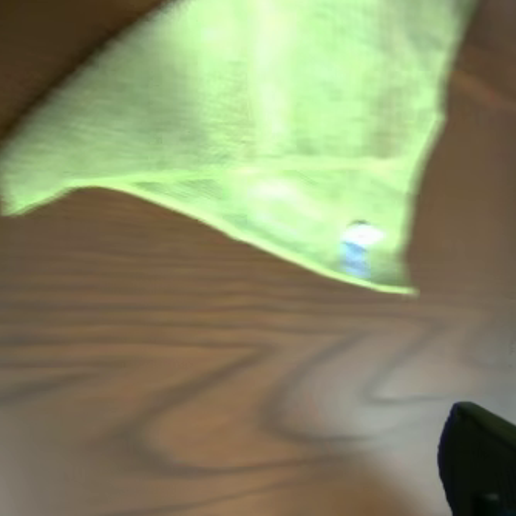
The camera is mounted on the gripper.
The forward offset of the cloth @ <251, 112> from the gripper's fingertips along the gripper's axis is 20.6 cm.
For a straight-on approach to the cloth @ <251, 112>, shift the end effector 2.7 cm to the right and 2.1 cm up.
